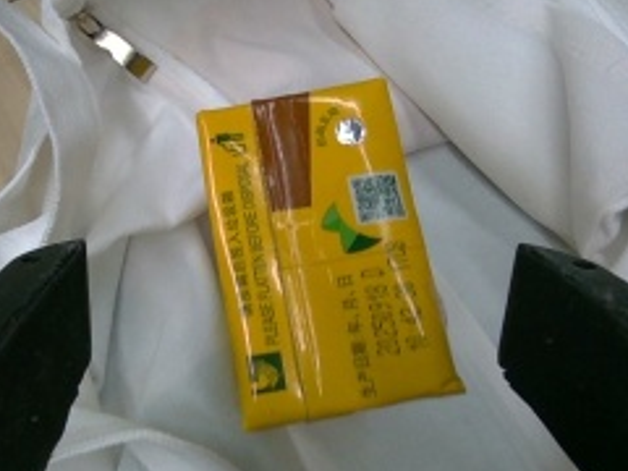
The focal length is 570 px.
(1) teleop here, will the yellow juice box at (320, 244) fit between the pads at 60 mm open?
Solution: Yes
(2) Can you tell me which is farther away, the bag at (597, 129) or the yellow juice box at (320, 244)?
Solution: bag
